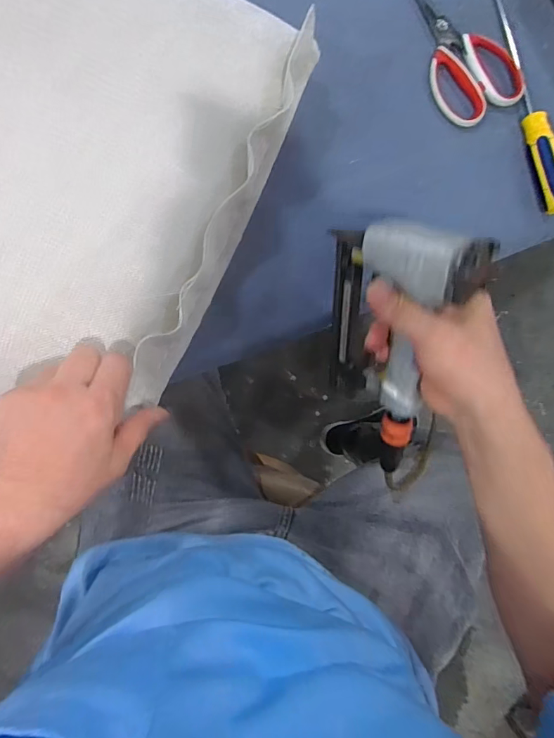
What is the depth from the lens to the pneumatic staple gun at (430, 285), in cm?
39.6
